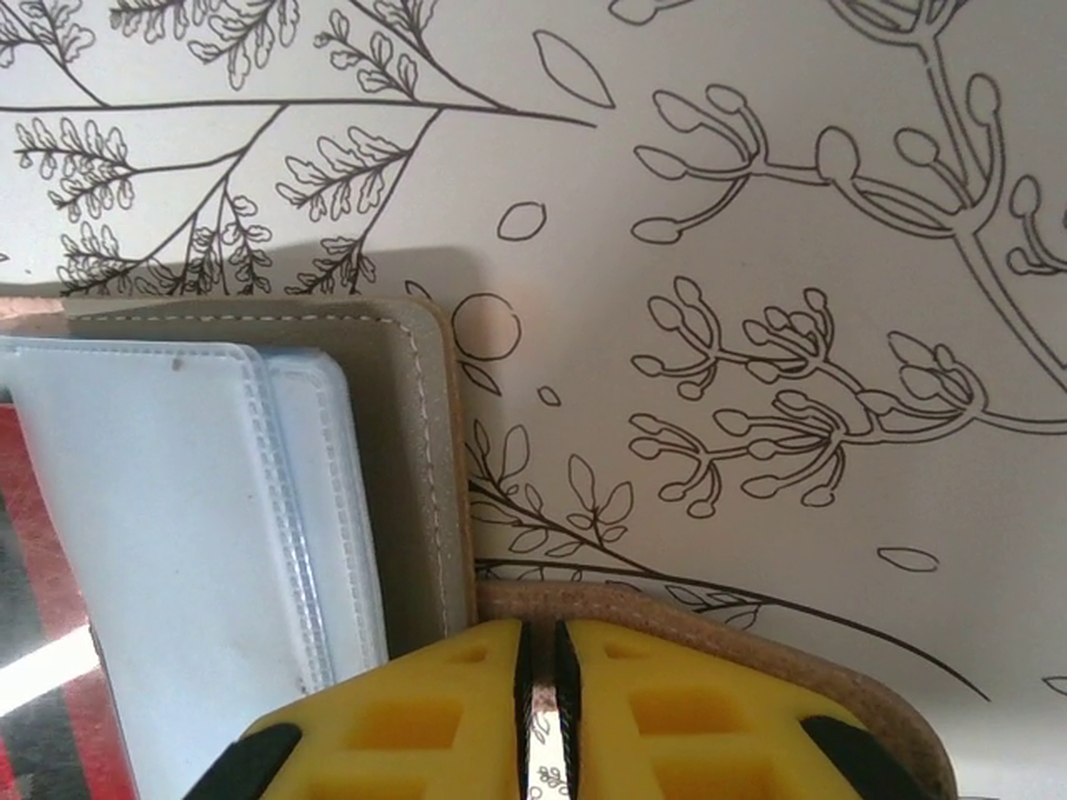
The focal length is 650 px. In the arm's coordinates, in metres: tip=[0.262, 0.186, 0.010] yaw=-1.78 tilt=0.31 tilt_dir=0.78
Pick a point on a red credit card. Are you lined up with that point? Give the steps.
Red credit card: pixel (60, 740)
Going straight down, the gripper lands at: (546, 647)
Error right in the picture ≈ -0.089 m
Error up in the picture ≈ -0.029 m
Picture right, in the arm's axes = (cos(yaw), sin(yaw)) = (cos(-1.78), sin(-1.78)) = (-0.208, -0.978)
Picture up, in the arm's axes = (-sin(yaw), cos(yaw)) = (0.978, -0.208)
Move = error right × picture right + error up × picture up = -0.089 × (-0.208, -0.978) + (-0.029) × (0.978, -0.208) = (-0.010, 0.093) m
Target = tip + move = (0.262, 0.186) + (-0.010, 0.093) = (0.252, 0.279) m
Distance to move = √((-0.010)² + 0.093²) = 0.094 m
Lined up (within 0.02 m)? 0.094 ≥ 0.02, so no
